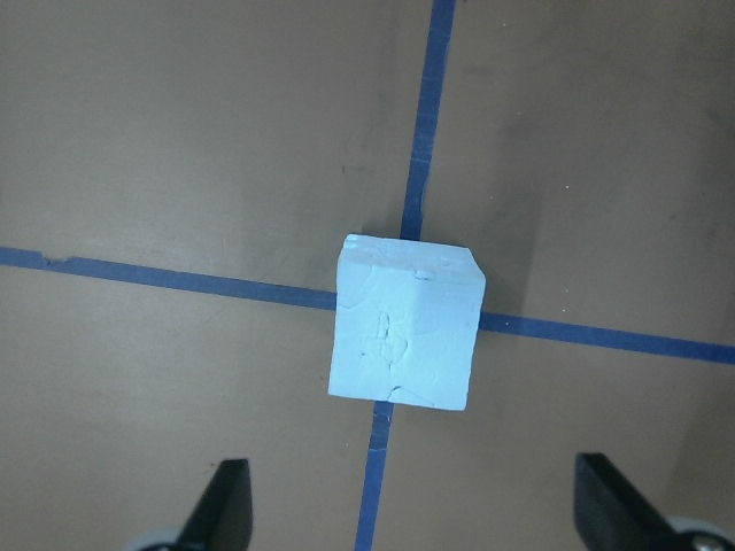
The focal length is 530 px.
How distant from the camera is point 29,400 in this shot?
0.988 ft

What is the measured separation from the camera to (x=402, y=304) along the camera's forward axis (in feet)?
0.703

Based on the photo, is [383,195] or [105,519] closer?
[383,195]

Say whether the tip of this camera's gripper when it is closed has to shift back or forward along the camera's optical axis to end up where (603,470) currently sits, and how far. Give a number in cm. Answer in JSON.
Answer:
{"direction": "back", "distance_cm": 2.7}

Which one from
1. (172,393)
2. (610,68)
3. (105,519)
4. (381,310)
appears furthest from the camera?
(105,519)

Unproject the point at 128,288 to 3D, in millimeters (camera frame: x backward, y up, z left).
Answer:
(-280, -9, 130)

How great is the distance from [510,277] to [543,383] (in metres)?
0.063

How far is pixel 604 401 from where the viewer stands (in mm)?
283

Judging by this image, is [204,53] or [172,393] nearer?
[204,53]

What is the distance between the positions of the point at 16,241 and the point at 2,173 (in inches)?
1.38

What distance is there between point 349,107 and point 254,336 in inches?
5.06

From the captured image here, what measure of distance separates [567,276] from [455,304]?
0.277ft

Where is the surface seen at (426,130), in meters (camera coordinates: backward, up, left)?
(-0.251, 0.067, -0.025)

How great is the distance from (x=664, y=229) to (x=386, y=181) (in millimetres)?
137

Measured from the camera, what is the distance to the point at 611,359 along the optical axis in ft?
0.908

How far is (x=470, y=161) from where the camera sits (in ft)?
0.831

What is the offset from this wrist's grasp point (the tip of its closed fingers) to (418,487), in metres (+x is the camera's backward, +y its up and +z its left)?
(-0.144, -0.063, -0.015)

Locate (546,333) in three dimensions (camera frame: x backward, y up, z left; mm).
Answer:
(-275, -32, -89)

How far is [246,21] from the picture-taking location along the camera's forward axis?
242 millimetres

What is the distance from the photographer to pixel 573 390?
28.3 cm

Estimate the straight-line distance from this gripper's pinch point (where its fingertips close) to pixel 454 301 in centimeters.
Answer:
7.5

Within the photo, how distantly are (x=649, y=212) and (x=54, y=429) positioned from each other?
34.3cm

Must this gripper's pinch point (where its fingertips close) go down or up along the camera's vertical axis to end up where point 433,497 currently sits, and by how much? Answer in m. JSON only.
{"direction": "down", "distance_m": 0.070}

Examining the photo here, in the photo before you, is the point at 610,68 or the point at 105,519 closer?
the point at 610,68

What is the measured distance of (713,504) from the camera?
29.7 cm

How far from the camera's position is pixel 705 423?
0.931 ft

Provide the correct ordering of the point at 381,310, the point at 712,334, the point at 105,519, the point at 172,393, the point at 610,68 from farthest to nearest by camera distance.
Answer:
the point at 105,519 → the point at 172,393 → the point at 712,334 → the point at 610,68 → the point at 381,310
